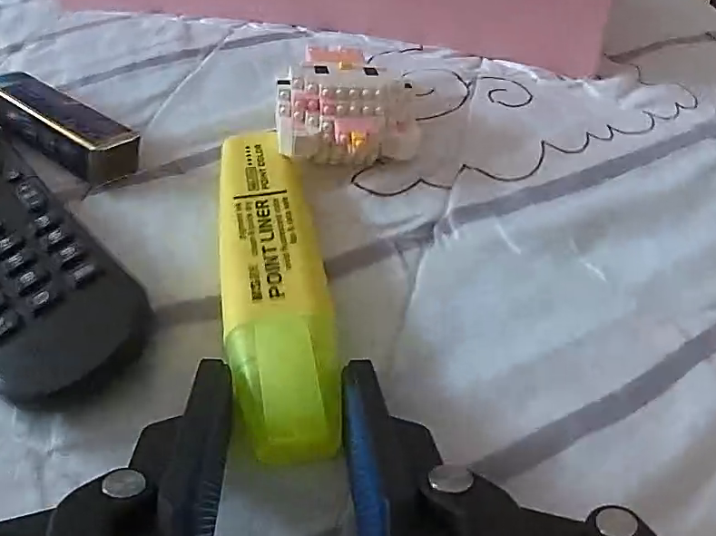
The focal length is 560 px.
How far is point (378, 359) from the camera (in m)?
0.125
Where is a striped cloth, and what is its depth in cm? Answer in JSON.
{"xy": [611, 306], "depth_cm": 12.5}
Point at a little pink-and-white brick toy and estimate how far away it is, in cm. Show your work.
Pixel: (348, 116)
Edge pixels: (276, 105), (414, 110)
Size in pixels = √((414 − 276)² + (110 − 105)²) = 138 px
Actual size ≈ 4.3 cm
Distance from the camera = focal length × actual size ÷ size in pixels = 560 × 4.3 ÷ 138 = 17.4 cm
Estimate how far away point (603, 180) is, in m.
0.156
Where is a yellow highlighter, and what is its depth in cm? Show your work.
Pixel: (275, 288)
Edge pixels: (220, 303), (330, 291)
Size in pixels = √((330 − 220)² + (303 − 291)²) = 111 px
Actual size ≈ 2.4 cm
Distance from the camera = focal length × actual size ÷ size in pixels = 560 × 2.4 ÷ 111 = 12.1 cm
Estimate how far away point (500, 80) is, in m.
0.196
